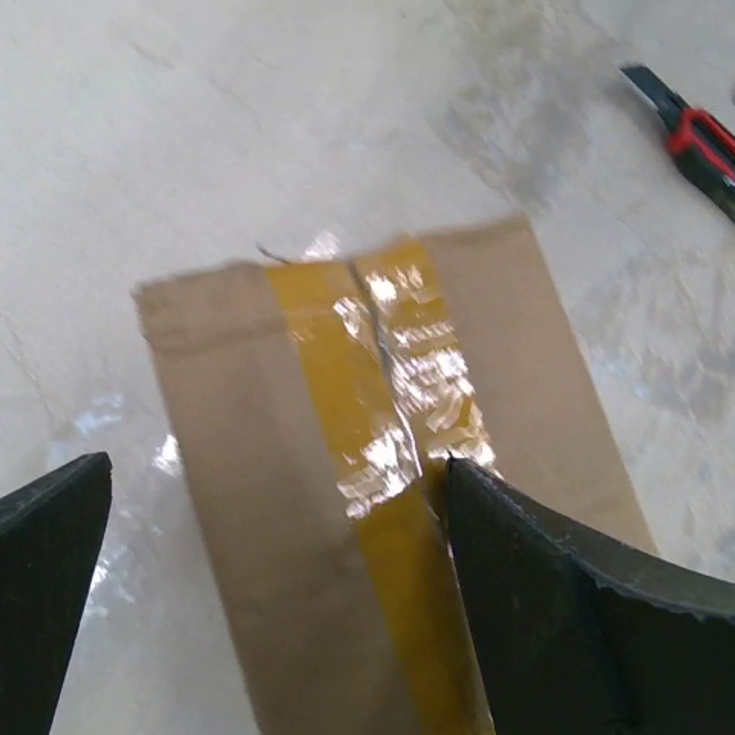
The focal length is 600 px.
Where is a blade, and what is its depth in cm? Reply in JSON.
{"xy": [668, 103], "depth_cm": 34.1}
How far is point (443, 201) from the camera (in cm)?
32.2
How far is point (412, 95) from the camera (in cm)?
33.3
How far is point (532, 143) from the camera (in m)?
0.339
